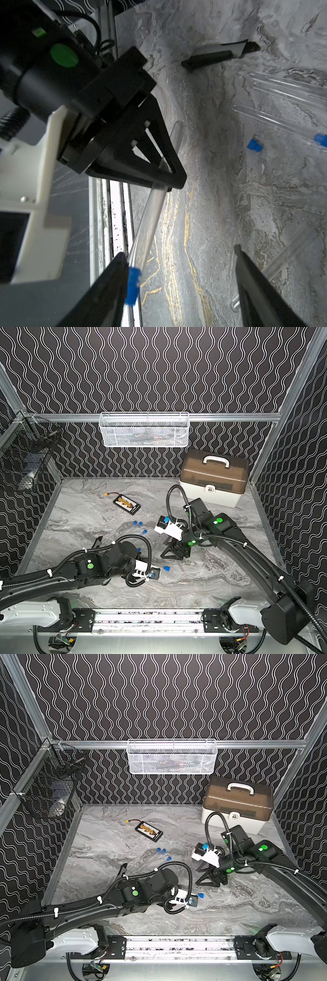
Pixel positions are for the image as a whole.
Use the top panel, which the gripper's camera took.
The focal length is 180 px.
Is the robot's tool lined up with the loose stopper at (x=253, y=144), allowing 2 inches of error?
(A) Yes
(B) No
Answer: (B)
How far forward until the jaws are level with the loose stopper at (x=253, y=144)?
(A) 16.2 inches
(B) 8.4 inches
(C) 31.2 inches
Answer: (B)
